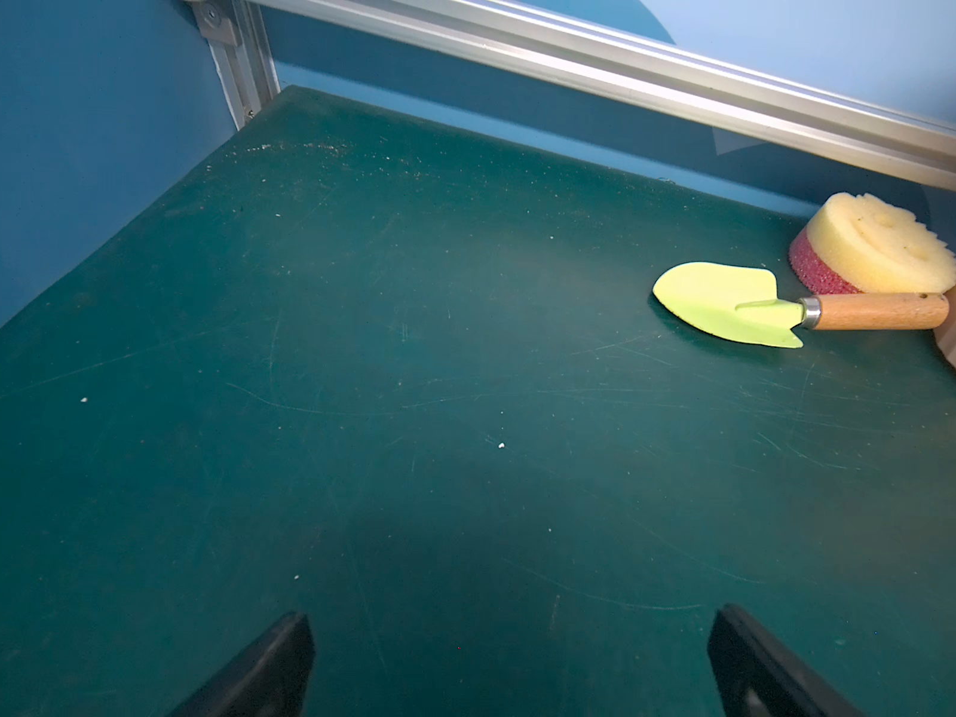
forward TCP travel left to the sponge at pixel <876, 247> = 9.1 inches
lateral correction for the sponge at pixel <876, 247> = right
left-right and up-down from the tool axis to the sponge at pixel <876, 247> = right: 10.1 inches / up: 1.7 inches
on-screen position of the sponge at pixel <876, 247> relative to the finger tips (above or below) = above
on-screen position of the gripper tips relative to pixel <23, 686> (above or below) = above
